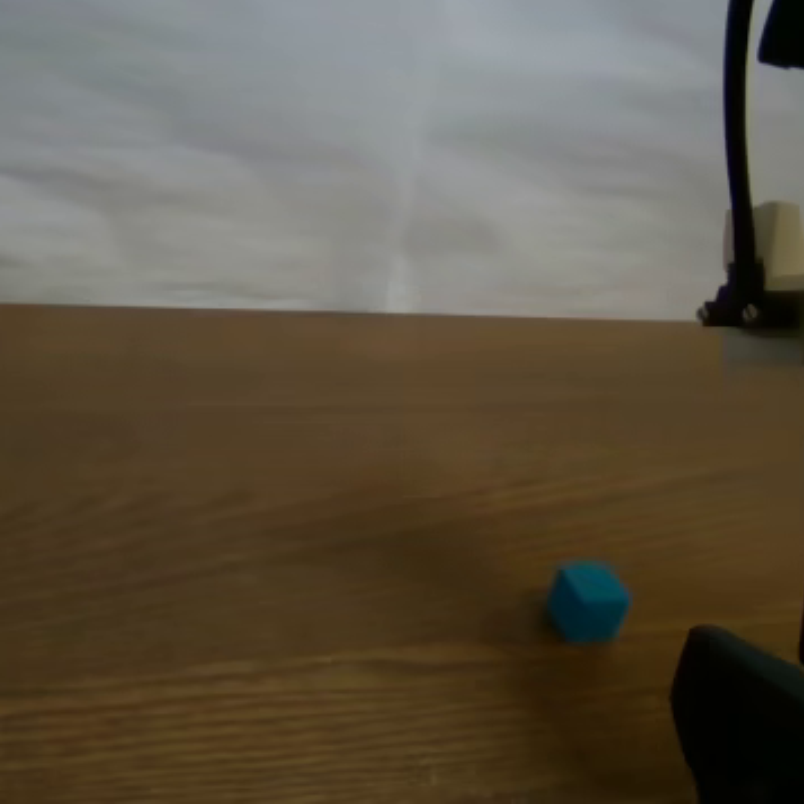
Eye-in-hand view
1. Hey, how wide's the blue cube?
About 1.5 in
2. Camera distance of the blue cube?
About 13.6 in
